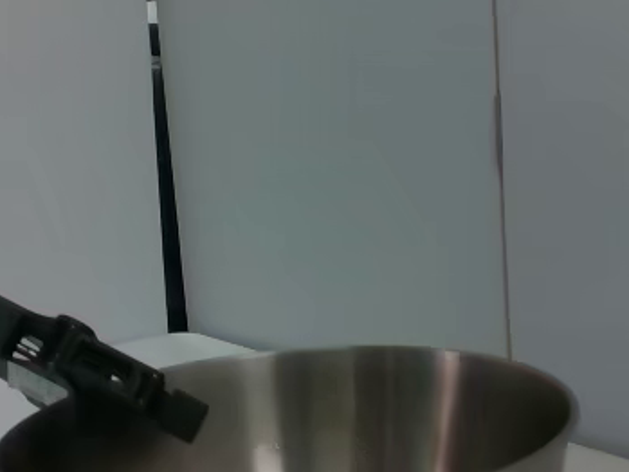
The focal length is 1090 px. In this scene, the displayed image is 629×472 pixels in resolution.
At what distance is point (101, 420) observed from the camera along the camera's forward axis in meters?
0.467

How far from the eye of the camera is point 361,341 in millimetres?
799

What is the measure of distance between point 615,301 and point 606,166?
0.075 m

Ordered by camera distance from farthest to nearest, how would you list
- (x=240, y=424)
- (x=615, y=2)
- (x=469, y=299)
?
1. (x=469, y=299)
2. (x=615, y=2)
3. (x=240, y=424)

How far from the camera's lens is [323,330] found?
2.746 ft

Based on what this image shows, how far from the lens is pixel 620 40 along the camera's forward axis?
1.898 feet

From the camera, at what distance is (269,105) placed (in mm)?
847

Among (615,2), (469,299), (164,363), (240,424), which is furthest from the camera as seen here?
(164,363)

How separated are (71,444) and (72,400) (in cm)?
1.9

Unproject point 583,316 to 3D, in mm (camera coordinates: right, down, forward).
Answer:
(152, 45, 629)

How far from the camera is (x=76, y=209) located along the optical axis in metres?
0.927

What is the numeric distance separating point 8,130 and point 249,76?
204mm

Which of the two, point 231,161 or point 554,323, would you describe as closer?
point 554,323

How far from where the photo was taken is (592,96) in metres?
0.598

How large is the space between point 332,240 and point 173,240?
23.5cm

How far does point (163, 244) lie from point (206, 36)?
198mm

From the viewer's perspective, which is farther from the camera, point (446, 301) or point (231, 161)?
point (231, 161)

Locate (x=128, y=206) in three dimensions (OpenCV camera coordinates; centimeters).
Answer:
(-16.5, -2.6, 96.2)

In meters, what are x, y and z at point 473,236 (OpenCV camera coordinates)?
(0.099, 0.001, 0.690)

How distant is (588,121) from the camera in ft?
1.979

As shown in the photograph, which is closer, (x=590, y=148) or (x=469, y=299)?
(x=590, y=148)

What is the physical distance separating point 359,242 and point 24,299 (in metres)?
0.304

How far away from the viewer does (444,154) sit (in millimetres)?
699
